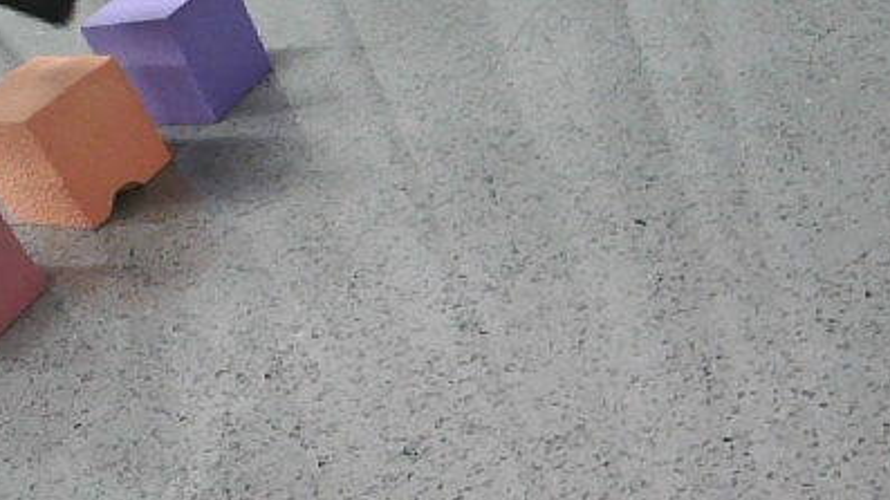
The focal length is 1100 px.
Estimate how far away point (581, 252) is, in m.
0.422
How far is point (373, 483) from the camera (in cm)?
35.6
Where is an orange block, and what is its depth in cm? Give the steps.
Position in the image: (59, 135)
Edges: (17, 70), (110, 213)
Apparent size = √((110 - 17)² + (213 - 70)²) = 171 px
Physical size ≈ 8.0 cm
Depth = focal length · physical size / apparent size = 1100 · 8.0 / 171 = 51.5 cm
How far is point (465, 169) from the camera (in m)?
0.490
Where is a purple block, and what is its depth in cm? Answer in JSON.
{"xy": [180, 30], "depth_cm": 56.6}
